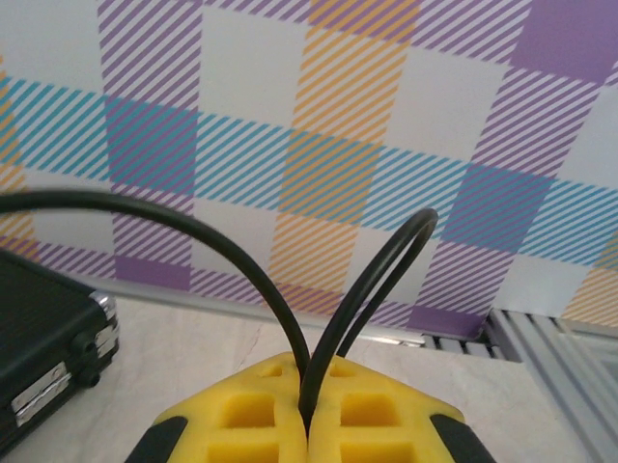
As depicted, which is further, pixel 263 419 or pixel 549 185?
pixel 549 185

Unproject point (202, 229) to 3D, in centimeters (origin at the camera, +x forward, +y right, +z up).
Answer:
(7.5, -2.0, 0.1)

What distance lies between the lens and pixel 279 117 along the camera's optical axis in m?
0.351

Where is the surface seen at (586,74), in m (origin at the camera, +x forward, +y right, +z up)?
(0.324, 0.244, 0.136)

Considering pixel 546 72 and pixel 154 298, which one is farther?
pixel 154 298

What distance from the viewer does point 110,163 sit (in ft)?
1.240

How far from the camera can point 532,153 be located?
35.7cm

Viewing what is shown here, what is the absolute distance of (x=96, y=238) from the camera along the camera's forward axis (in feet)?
1.378

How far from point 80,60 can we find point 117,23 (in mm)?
49

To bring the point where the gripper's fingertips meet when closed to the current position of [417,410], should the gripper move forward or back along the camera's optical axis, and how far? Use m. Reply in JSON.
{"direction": "back", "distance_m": 0.028}

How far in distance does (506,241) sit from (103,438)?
400mm

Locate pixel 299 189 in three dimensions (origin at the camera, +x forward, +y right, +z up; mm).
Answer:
(384, -4, 44)

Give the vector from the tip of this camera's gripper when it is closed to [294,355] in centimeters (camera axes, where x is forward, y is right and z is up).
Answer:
(-0.7, -0.3, 0.7)

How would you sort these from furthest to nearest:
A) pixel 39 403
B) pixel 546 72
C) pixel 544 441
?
pixel 546 72
pixel 544 441
pixel 39 403

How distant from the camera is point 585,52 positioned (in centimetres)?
31.5

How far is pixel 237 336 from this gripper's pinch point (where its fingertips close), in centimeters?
25.7

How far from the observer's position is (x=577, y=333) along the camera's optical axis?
435mm

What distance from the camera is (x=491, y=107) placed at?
0.339 m

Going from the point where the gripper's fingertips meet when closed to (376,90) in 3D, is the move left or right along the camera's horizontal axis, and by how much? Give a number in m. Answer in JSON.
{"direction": "right", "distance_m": 0.064}

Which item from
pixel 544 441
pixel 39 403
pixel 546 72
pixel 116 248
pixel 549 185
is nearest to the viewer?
pixel 39 403

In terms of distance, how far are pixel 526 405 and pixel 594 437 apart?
2.02 inches

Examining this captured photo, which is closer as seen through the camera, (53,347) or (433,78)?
(53,347)

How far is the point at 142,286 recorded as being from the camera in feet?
1.424

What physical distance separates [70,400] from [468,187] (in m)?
0.381

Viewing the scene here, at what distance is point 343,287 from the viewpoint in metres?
0.438

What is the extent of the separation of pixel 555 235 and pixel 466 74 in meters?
0.201

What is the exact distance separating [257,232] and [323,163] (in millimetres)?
104
